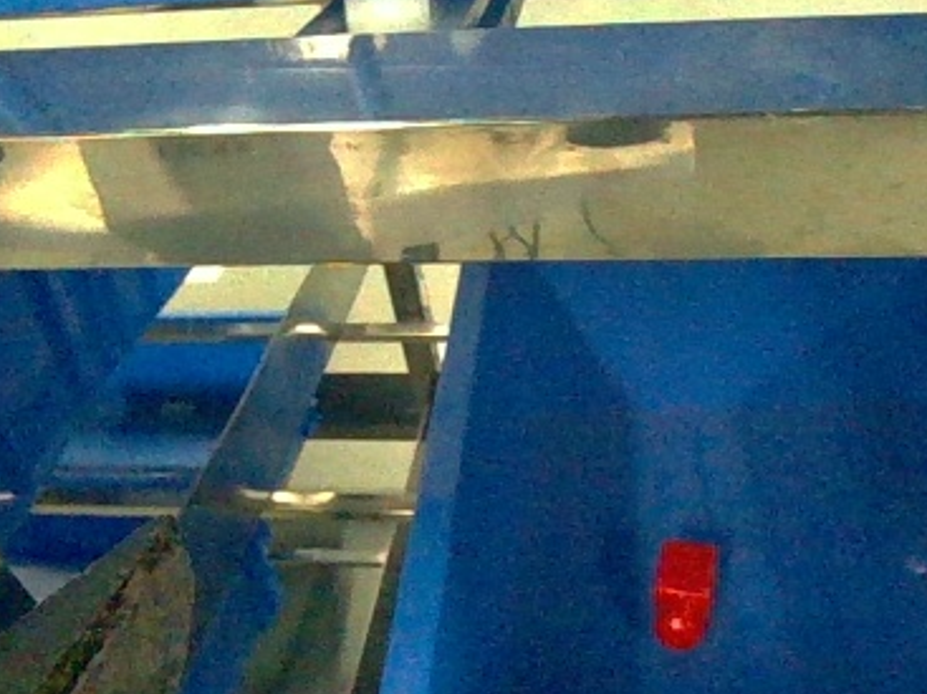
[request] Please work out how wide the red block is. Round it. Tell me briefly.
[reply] In reality, the red block is 4 cm wide.
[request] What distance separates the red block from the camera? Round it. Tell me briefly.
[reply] The red block is at a depth of 56 cm.
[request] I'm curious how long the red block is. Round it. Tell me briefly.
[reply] In real life, the red block is about 6 cm long.
